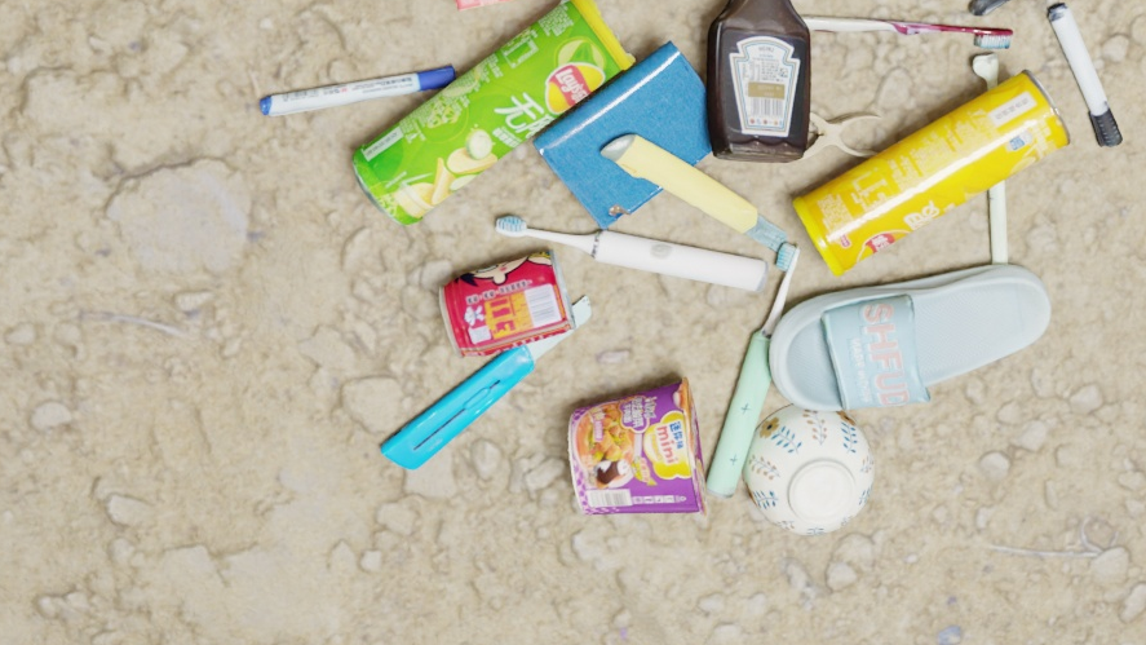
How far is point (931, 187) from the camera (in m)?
0.901
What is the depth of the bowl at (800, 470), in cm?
99.4
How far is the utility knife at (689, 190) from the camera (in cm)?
92.7
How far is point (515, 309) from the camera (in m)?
0.891
